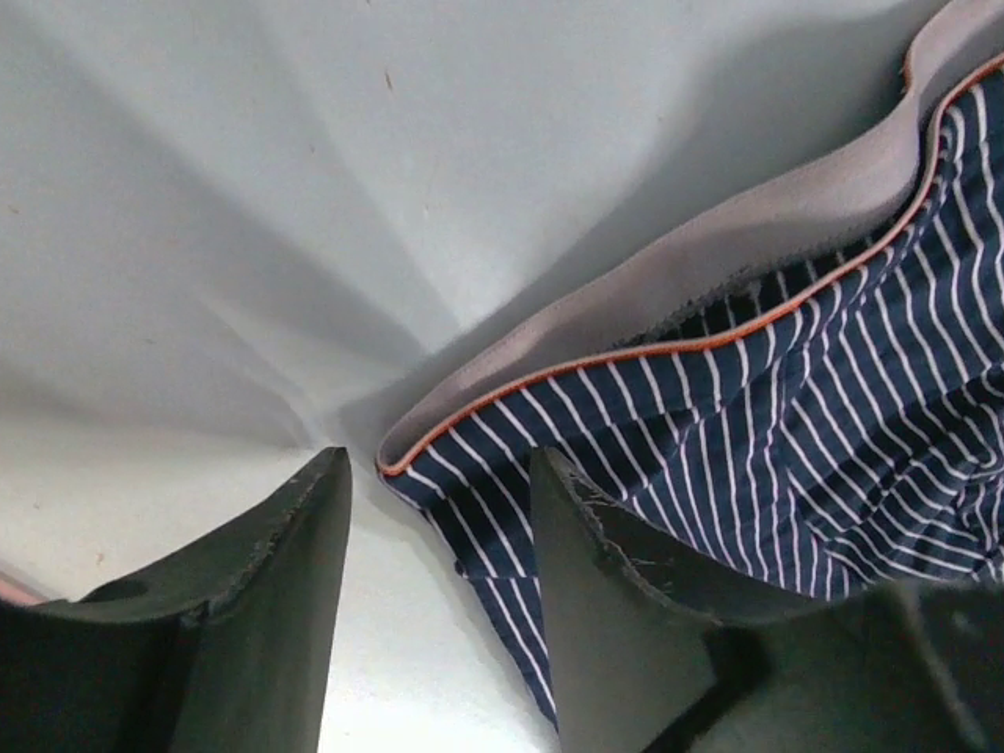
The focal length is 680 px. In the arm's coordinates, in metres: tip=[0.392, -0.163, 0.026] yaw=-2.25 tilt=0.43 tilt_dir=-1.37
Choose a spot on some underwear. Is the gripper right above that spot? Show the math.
Underwear: pixel (816, 383)
Where the gripper would land: (429, 444)
Error right in the picture ≈ 0.118 m
Error up in the picture ≈ -0.010 m, ignoring height (the point only appears above the landing spot because of the viewpoint)
Picture right, in the arm's axes = (cos(yaw), sin(yaw)) = (cos(-2.25), sin(-2.25)) = (-0.628, -0.778)
Picture up, in the arm's axes = (-sin(yaw), cos(yaw)) = (0.778, -0.628)
Move = error right * picture right + error up * picture up = 0.118 * (-0.628, -0.778) + (-0.010) * (0.778, -0.628) = (-0.082, -0.086) m
Target = tip + move = (0.392, -0.163) + (-0.082, -0.086) = (0.310, -0.249) m
Distance to move = sqrt((-0.082)^2 + (-0.086)^2) = 0.119 m
Lined up (within 0.02 m)? 0.119 >= 0.02, so no
